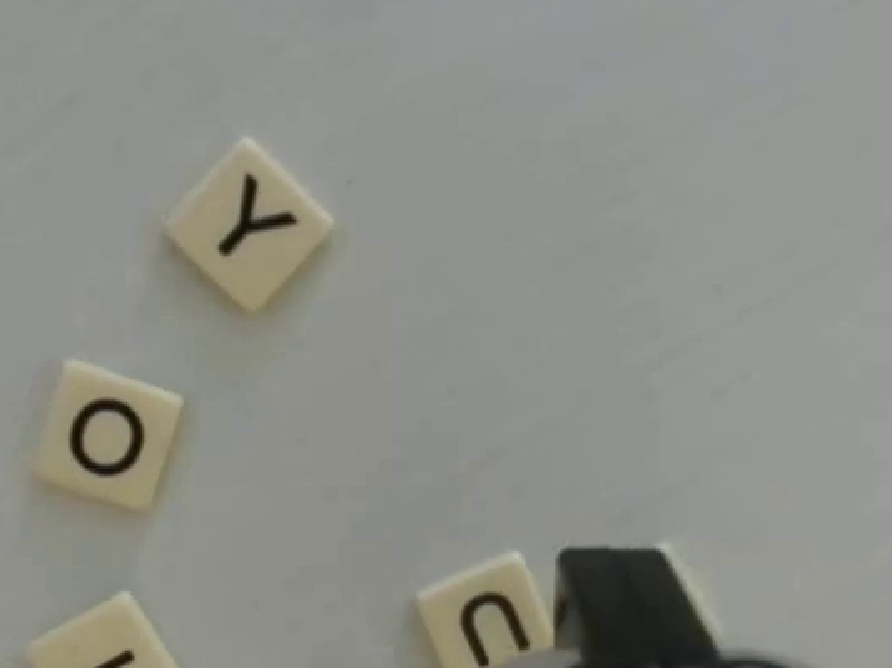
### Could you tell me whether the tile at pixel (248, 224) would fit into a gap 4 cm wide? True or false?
true

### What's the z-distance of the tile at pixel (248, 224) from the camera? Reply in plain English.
The tile at pixel (248, 224) sits 17.9 cm from the camera.

